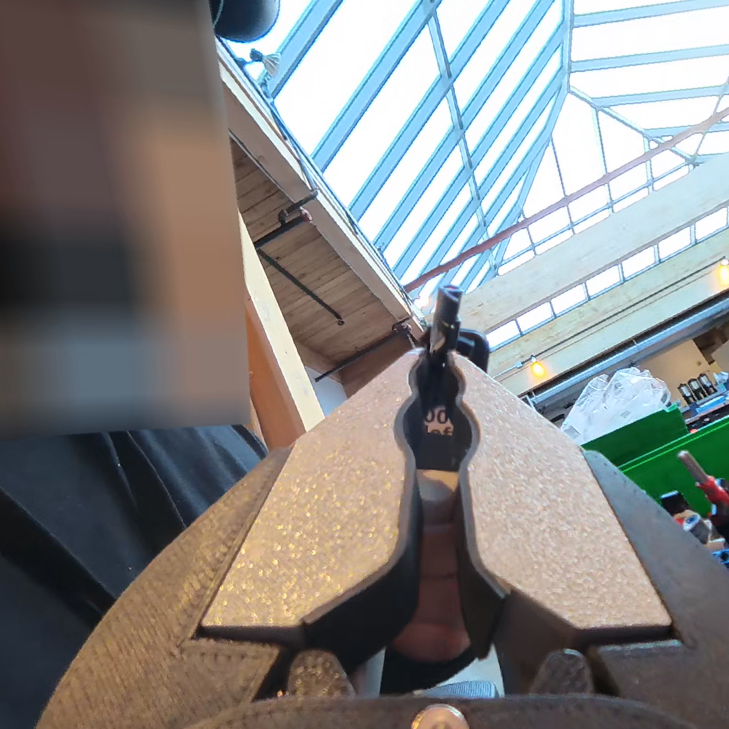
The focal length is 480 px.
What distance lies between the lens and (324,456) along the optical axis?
0.311 feet

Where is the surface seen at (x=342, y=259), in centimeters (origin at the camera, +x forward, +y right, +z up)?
(427.4, -12.2, 84.7)

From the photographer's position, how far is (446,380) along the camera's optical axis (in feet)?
0.411

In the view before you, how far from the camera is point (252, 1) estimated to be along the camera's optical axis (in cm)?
211.7

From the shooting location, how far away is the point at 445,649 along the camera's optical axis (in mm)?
224

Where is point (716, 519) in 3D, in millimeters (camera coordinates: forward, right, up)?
(172, 144, -64)

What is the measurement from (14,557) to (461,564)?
0.186 metres

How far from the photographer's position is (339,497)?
0.276ft

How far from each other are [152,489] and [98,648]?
211 millimetres

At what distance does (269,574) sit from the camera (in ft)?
0.234

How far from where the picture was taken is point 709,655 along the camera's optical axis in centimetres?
5.2

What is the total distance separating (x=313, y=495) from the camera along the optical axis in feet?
0.279

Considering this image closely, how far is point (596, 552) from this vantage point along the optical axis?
0.067 m

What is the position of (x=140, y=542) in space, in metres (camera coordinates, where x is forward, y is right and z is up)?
(0.241, -0.102, -0.087)
